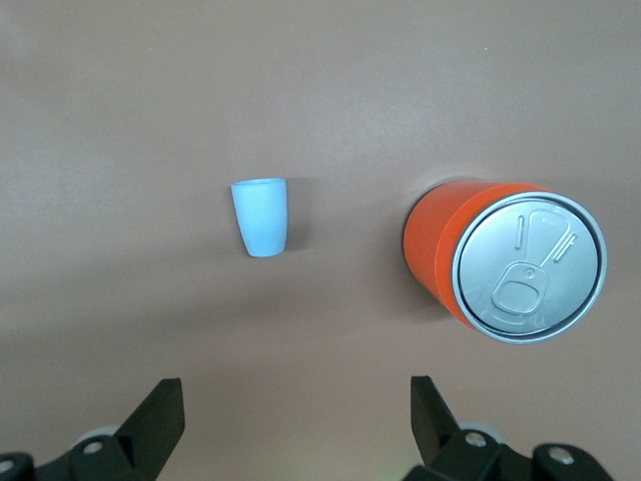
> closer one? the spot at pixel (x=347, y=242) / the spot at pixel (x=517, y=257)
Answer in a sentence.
Comparing how far the spot at pixel (x=347, y=242) and the spot at pixel (x=517, y=257) are from the camera, the nearer is the spot at pixel (x=517, y=257).
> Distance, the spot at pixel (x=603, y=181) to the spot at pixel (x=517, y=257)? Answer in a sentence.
distance from the spot at pixel (x=603, y=181) to the spot at pixel (x=517, y=257) is roughly 11.1in
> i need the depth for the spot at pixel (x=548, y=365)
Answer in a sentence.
The distance between the lens and the spot at pixel (x=548, y=365) is 24.5in.
